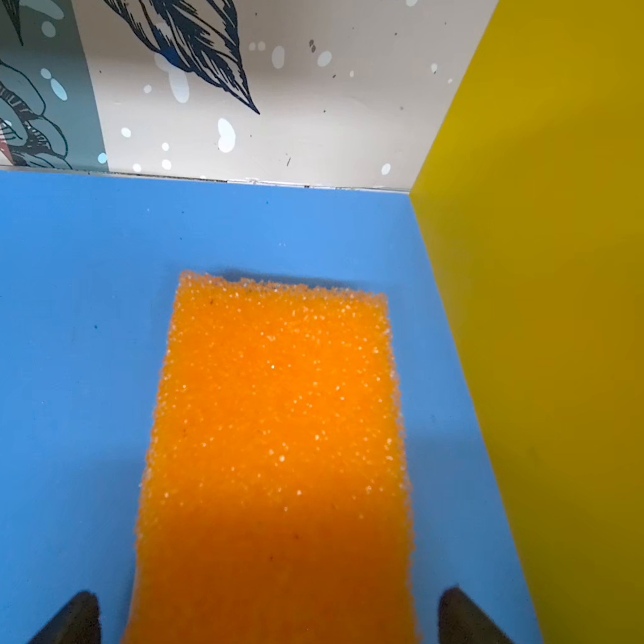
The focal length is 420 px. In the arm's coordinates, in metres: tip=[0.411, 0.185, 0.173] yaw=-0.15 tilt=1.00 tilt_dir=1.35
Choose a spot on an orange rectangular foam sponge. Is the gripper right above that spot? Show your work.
Orange rectangular foam sponge: at (270, 643)
Where the gripper would land: (267, 605)
Gap right in the image ≈ 0.001 m
Gap up in the image ≈ -0.007 m
Image right, in the arm's axes = (cos(yaw), sin(yaw)) = (cos(-0.15), sin(-0.15)) = (0.989, -0.149)
Image up, in the arm's axes = (-sin(yaw), cos(yaw)) = (0.149, 0.989)
Move = gap right × image right + gap up × image up = 0.001 × (0.989, -0.149) + (-0.007) × (0.149, 0.989) = (0.000, -0.007) m
New position = tip + move = (0.411, 0.185) + (0.000, -0.007) = (0.411, 0.178) m
Distance to move = √(0.000² + (-0.007)²) = 0.007 m
Lined up (within 0.02 m)? 0.007 < 0.02, so yes
